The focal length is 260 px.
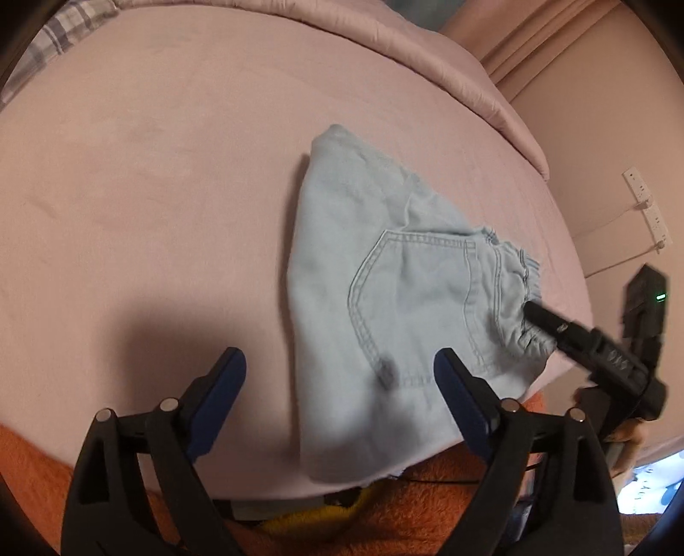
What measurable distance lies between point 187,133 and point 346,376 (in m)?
0.19

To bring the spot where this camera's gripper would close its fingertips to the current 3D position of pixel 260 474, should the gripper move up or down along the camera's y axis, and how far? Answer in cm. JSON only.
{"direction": "down", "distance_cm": 5.5}

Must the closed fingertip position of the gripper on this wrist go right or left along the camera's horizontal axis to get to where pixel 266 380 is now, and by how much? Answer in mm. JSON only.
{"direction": "left", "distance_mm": 35}

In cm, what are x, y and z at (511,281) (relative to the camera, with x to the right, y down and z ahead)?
(14.6, 0.1, 19.6)

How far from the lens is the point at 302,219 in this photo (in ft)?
0.46

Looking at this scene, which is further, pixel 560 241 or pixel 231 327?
pixel 560 241

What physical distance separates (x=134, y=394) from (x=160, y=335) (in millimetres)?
32

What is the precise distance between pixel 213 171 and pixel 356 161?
0.09 meters

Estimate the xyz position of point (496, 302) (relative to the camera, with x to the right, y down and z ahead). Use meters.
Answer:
(0.124, 0.018, 0.189)

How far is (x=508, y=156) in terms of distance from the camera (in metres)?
0.52

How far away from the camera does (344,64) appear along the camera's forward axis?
30.2 centimetres

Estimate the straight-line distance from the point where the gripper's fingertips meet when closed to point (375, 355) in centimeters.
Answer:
1.8

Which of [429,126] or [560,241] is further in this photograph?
[560,241]

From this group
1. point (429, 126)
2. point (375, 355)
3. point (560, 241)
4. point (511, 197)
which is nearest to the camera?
point (375, 355)

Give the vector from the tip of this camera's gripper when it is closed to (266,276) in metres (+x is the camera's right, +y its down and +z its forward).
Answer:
(-0.040, -0.037, 0.004)

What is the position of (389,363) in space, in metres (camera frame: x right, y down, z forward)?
(0.025, 0.044, 0.135)

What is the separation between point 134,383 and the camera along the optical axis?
0.08 meters

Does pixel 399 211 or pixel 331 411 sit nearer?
pixel 331 411

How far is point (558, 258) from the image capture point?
1.437 feet

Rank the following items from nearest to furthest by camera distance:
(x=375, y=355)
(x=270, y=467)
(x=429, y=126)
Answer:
(x=270, y=467) → (x=375, y=355) → (x=429, y=126)

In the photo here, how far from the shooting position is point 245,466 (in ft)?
0.30

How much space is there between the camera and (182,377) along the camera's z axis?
0.318ft

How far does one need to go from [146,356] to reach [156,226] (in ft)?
0.23

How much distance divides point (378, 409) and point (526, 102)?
1.68 meters

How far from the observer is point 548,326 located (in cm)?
16.7

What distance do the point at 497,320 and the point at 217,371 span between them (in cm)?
19.7

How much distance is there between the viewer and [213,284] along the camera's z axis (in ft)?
0.39
